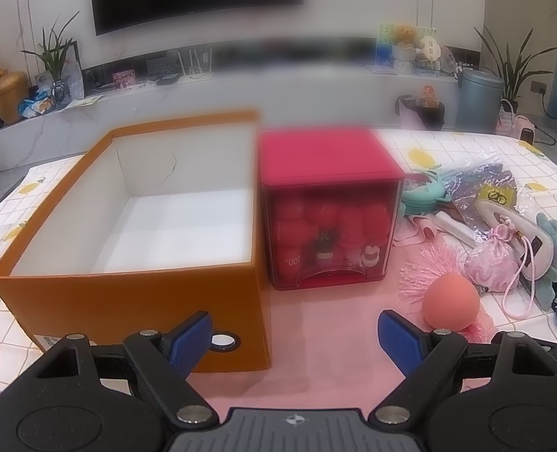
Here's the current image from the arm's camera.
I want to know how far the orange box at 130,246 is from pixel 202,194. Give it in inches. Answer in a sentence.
The distance of the orange box at 130,246 from pixel 202,194 is about 5.0 inches.

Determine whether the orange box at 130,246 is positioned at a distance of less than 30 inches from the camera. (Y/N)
Y

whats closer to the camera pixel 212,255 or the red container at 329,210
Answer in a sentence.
Looking at pixel 212,255 and the red container at 329,210, the camera sits closer to the red container at 329,210.

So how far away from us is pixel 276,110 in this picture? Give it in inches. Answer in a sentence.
The distance between the lens and pixel 276,110 is 66.5 inches.

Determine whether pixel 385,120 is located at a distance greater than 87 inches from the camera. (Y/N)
N

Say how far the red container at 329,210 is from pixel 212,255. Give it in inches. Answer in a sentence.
In the real scene, the red container at 329,210 and pixel 212,255 are separated by 5.7 inches, point to point.

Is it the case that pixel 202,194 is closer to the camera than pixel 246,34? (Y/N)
Y

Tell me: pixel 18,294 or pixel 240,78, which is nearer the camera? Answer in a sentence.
Of pixel 18,294 and pixel 240,78, the lower depth value goes to pixel 18,294.

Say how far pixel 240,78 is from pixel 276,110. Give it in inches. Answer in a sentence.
From pixel 240,78 to pixel 276,110 it is 10.0 inches.

